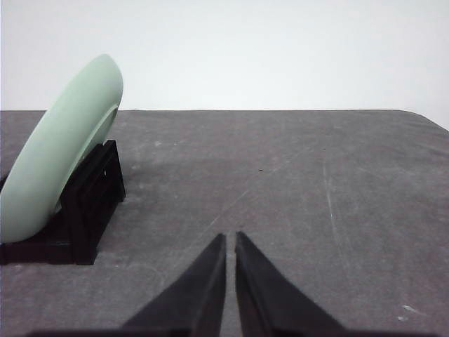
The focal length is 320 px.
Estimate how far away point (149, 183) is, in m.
0.429
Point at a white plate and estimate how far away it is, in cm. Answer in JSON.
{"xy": [77, 123], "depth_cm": 24.0}
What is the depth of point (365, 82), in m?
0.692
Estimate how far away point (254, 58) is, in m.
0.666
